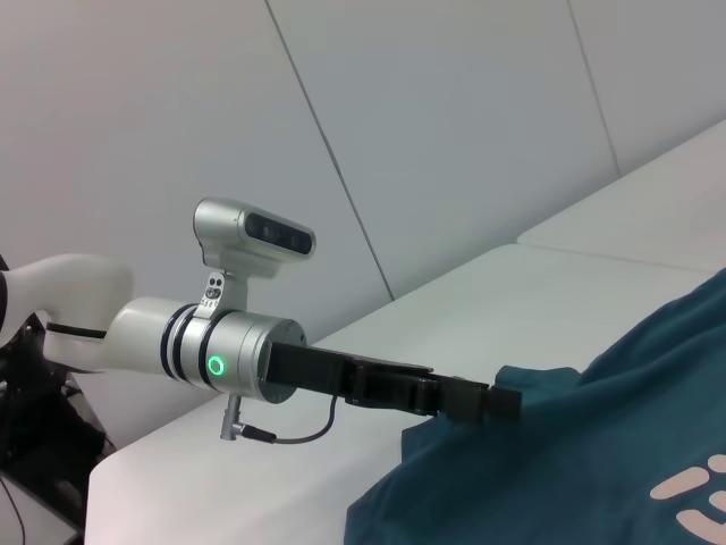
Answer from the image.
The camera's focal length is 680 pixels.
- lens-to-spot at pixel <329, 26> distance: 85 cm
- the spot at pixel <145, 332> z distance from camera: 48 cm
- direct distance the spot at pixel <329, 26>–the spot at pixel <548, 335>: 47 cm
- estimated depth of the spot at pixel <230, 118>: 83 cm
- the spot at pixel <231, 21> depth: 81 cm
